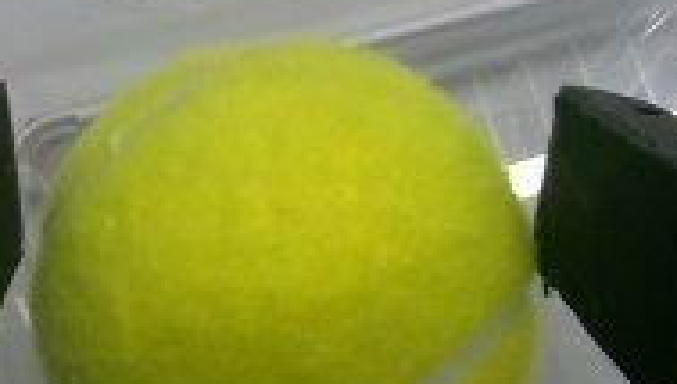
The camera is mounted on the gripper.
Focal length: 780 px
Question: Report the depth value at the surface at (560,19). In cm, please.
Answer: 15.9 cm.

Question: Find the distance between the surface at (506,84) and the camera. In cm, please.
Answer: 15.5 cm.

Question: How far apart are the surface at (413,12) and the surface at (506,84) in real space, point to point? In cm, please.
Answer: 2.3 cm.

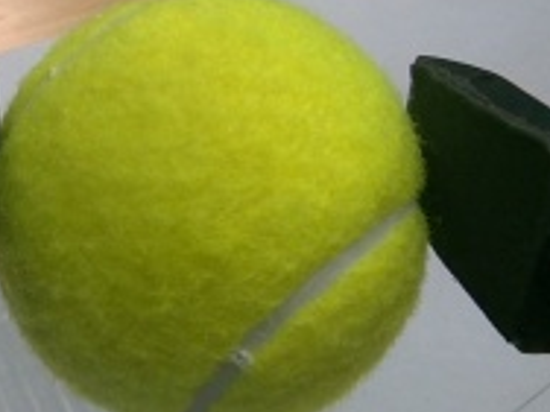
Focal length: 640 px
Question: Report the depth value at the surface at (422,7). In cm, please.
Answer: 45.6 cm.

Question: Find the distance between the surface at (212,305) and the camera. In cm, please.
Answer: 6.7 cm.

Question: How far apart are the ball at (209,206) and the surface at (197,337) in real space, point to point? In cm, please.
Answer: 1.5 cm.

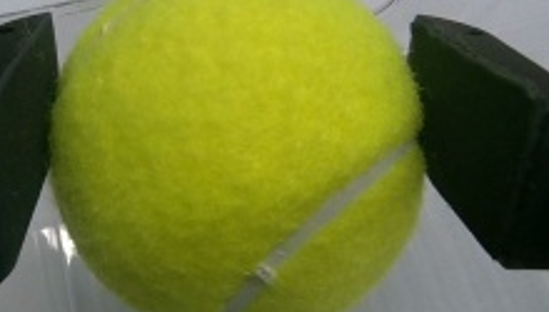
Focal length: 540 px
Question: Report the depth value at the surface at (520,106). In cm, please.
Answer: 7.8 cm.

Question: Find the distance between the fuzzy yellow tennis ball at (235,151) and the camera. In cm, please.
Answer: 6.6 cm.

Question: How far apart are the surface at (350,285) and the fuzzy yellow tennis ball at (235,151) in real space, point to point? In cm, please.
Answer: 2.7 cm.

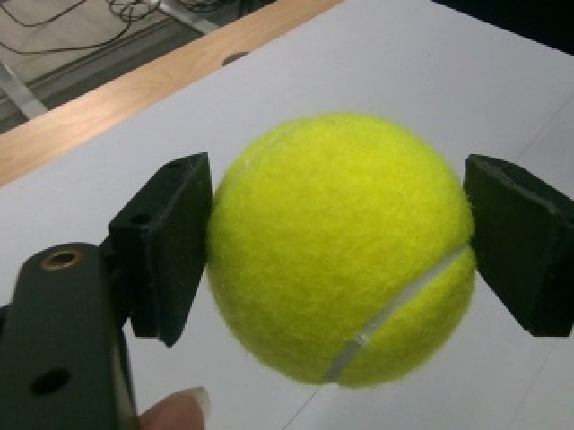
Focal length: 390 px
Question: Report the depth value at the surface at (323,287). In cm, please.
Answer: 6.6 cm.

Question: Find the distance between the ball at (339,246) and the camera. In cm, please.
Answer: 6.5 cm.

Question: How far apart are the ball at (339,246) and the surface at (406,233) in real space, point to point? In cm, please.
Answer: 1.2 cm.

